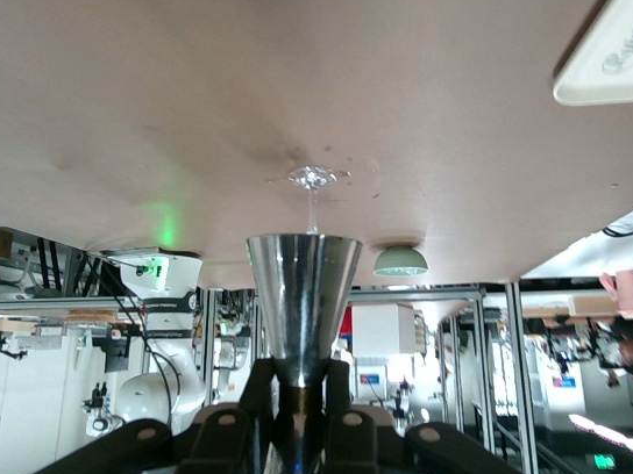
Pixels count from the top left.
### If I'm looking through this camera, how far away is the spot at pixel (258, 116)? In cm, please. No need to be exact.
Estimated at 46 centimetres.

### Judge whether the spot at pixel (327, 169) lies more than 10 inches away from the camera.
yes

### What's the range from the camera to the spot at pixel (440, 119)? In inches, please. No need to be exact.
It's roughly 18 inches from the lens.

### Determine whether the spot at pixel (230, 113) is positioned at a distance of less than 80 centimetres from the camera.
yes

